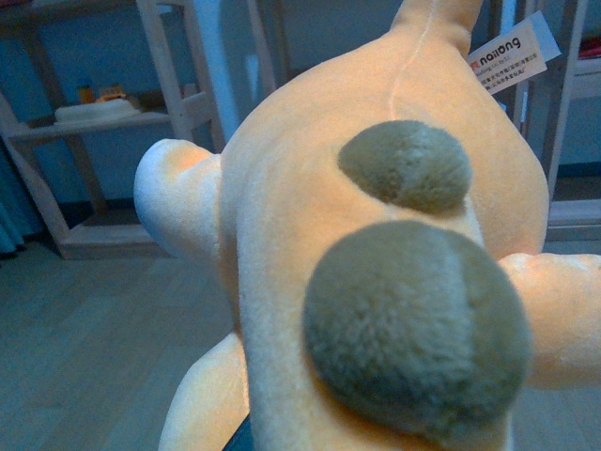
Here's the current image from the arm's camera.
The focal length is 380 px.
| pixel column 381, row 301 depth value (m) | 0.07 |
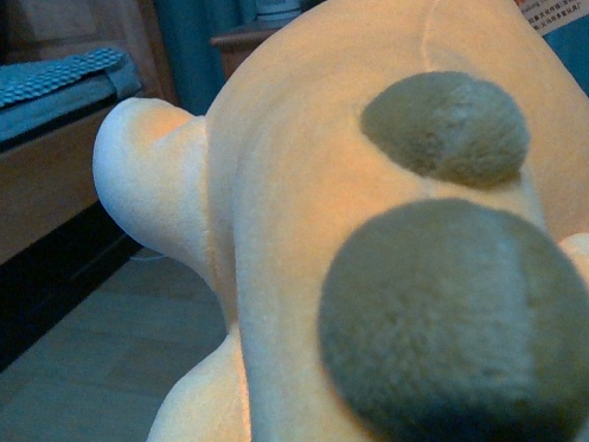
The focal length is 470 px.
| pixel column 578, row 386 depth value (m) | 0.08 |
